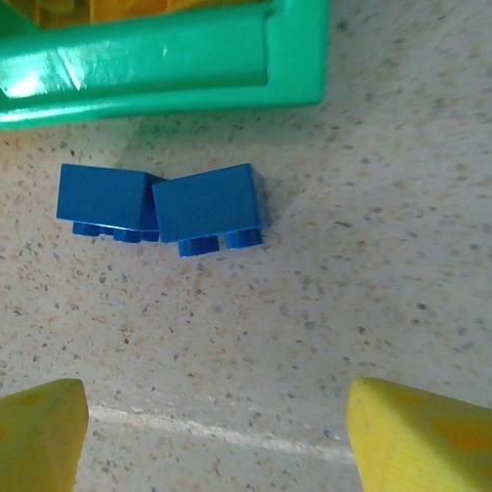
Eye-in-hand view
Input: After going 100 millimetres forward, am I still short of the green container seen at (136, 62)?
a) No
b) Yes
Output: a)
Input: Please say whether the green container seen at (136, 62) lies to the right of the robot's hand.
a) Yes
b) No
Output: b)
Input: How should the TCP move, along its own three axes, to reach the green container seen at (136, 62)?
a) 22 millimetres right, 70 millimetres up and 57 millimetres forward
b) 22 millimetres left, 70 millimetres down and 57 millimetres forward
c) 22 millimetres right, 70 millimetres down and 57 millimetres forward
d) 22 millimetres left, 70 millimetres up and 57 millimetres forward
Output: d)
